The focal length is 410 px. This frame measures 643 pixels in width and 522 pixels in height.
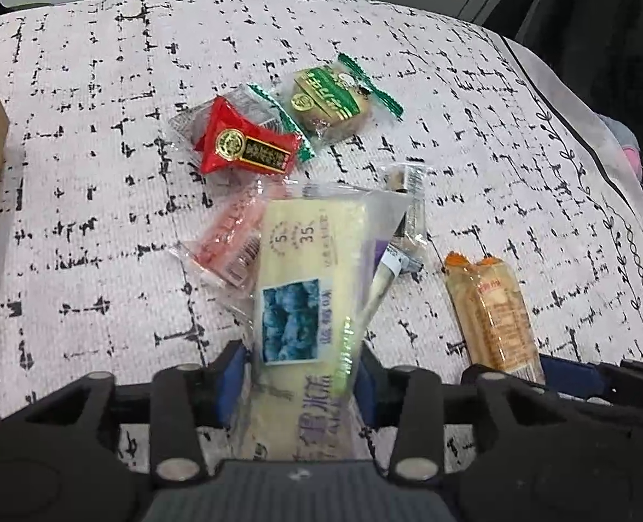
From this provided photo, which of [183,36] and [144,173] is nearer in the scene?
[144,173]

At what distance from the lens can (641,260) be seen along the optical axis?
0.301m

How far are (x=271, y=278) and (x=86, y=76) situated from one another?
7.84 inches

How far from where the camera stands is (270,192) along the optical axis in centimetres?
19.8

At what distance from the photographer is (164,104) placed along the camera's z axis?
218 mm

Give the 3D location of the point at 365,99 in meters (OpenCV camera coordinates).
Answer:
(0.028, -0.101, 0.240)

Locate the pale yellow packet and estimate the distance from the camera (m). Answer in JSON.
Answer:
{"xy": [297, 272], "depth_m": 0.133}

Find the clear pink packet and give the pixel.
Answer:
[229,239]

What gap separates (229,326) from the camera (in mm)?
179

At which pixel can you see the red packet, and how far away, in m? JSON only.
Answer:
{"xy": [248, 143], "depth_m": 0.180}

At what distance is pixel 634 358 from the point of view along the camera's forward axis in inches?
9.85

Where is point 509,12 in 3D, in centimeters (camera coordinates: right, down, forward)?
(31.0, -39.6, 51.5)

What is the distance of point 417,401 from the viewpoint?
3.39 inches

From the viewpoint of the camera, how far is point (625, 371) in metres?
0.161

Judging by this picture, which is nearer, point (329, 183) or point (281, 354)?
point (281, 354)

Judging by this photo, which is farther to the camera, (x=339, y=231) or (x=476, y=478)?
(x=339, y=231)

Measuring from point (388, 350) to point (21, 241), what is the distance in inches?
7.54

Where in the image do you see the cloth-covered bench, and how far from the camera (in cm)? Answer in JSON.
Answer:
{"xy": [84, 151], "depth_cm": 19.2}

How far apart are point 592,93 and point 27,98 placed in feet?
1.635

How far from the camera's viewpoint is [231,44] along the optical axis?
0.835 ft

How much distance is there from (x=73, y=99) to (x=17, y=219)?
90mm
